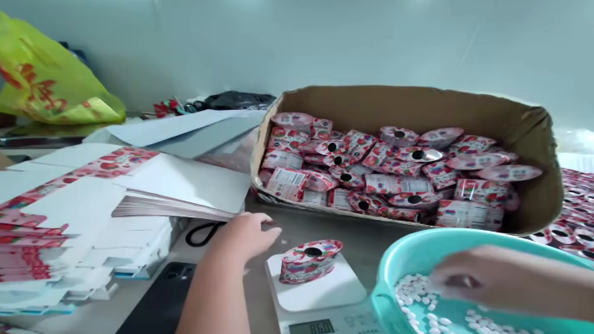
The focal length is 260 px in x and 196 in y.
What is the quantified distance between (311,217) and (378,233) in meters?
0.15

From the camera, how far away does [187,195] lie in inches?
18.12

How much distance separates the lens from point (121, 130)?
76.5 centimetres

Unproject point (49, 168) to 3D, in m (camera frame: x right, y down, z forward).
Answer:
(-0.405, 0.003, 0.431)

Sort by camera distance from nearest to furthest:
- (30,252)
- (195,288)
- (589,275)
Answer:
(589,275), (195,288), (30,252)

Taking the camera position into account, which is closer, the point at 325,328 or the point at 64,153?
the point at 325,328

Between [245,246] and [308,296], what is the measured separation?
12.2cm

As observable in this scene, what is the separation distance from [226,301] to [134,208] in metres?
0.27

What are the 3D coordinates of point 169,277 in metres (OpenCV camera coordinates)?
(-0.192, 0.217, 0.354)

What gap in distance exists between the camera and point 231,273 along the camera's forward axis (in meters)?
0.27

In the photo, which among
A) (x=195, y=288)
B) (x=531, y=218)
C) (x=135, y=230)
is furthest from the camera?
(x=531, y=218)

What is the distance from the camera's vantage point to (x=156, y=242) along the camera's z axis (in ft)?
1.22

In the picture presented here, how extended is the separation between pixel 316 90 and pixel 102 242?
555 mm

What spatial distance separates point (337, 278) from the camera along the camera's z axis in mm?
346

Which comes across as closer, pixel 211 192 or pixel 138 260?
pixel 138 260

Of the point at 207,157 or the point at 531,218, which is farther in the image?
the point at 207,157

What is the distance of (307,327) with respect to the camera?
275mm

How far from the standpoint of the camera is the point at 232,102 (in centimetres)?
106.8

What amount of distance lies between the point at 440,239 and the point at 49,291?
504 mm

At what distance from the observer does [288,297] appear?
306 millimetres

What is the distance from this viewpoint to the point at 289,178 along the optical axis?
51.9 centimetres

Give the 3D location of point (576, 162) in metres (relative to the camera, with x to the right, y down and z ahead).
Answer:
(0.933, -0.011, 0.941)

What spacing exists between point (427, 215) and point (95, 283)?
0.55 m
